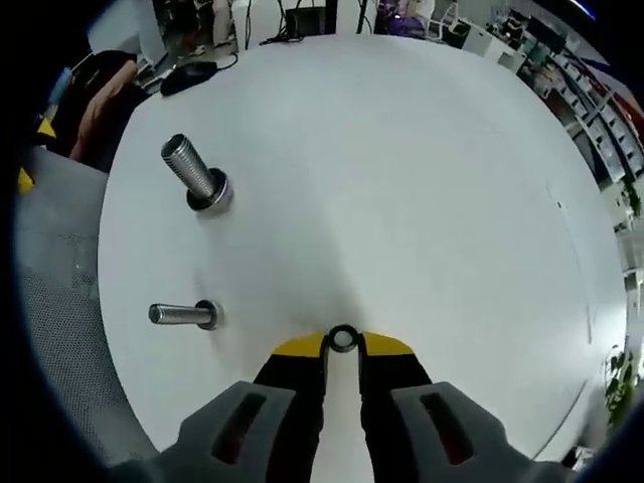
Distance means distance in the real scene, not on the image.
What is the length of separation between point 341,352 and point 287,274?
6.4 centimetres

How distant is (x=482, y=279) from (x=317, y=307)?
0.140 meters

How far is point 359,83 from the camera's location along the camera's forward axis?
8.57 inches

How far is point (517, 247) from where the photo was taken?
16.3cm

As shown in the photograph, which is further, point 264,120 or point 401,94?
point 401,94

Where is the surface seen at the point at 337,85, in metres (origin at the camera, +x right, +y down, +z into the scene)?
(0.002, -0.196, 0.213)

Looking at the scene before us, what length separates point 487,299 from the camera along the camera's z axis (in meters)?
0.145

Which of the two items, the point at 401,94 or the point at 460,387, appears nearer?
the point at 460,387

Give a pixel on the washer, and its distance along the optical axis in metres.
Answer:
[342,339], 0.123 metres

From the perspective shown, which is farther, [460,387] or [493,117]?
[493,117]

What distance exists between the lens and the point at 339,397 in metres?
0.118

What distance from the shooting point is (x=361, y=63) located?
0.239 meters

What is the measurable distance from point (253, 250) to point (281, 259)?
0.88 inches

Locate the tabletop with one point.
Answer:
(423, 181)

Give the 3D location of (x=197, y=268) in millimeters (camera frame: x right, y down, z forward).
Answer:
(-106, 20, 137)

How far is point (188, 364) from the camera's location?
0.113 metres

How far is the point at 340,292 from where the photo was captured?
0.463 ft

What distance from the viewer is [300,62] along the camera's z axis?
0.761ft

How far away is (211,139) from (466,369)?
1.057ft
